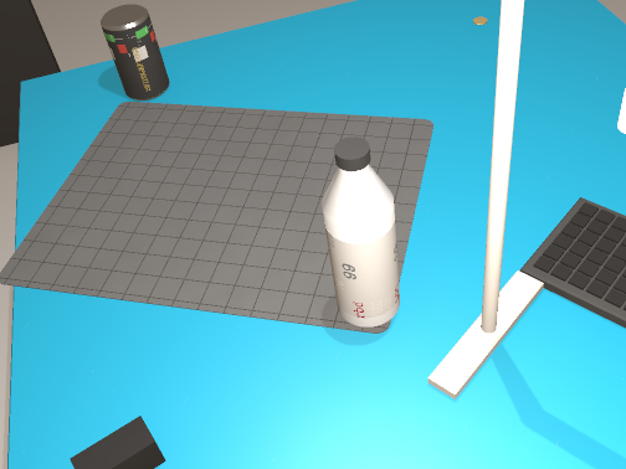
The block at <117, 460> lies at a distance from the bottle at <362, 237> of about 28cm.
From the viewpoint of this photo, the bottle at <362, 237> is 65cm away.
When the can at <136, 51> and the block at <117, 460> are compared by distance to the camera, the closer is the block.
Of the surface at <605, 175> and the surface at <374, 108>, the one nearer the lens is the surface at <605, 175>.
The actual distance between the can at <136, 51> and the surface at <450, 241> is close to 51cm.
